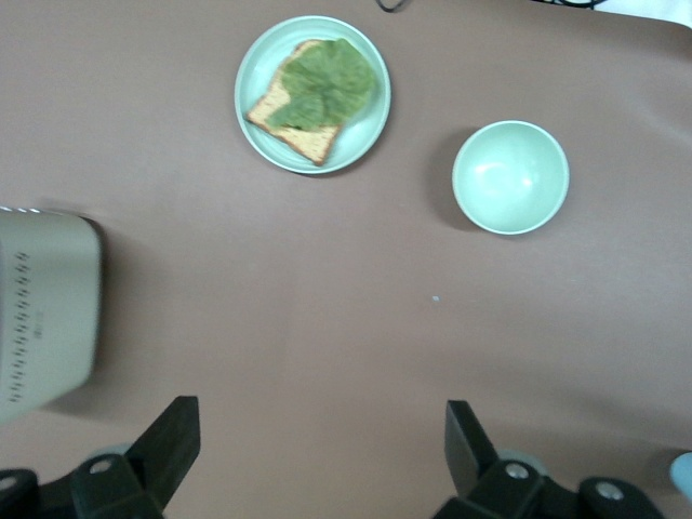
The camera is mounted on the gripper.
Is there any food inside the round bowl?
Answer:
No, it's empty.
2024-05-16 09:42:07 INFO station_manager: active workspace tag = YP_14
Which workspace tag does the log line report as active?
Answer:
YP_14
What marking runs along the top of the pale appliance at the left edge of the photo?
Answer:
A row of small dark slots or marks runs along it.
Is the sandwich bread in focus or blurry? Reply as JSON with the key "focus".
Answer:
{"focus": "in focus"}
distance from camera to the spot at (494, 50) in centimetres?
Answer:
54.4
